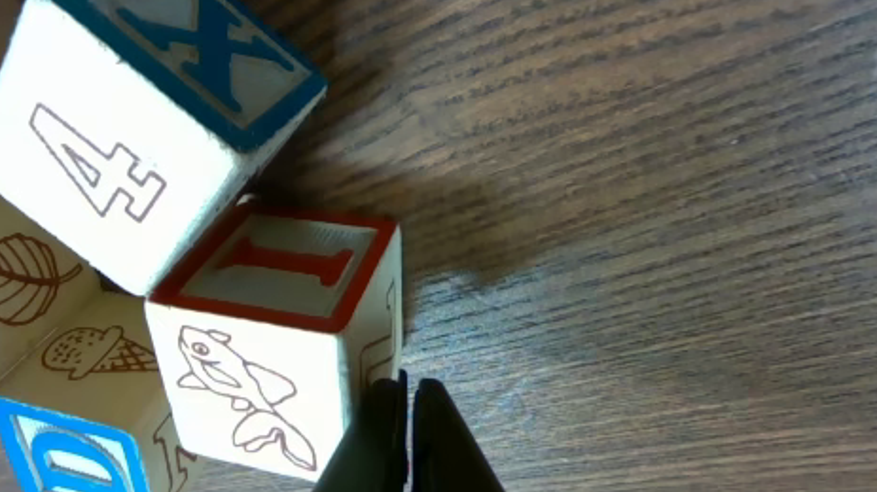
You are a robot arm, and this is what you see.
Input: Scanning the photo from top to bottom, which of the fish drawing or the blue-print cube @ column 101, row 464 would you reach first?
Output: The fish drawing
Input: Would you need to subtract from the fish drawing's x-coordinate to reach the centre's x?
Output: No
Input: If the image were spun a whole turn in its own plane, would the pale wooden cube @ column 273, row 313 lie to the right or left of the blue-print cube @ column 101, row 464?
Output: Right
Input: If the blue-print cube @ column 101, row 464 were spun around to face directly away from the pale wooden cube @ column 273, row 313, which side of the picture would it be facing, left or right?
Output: Left
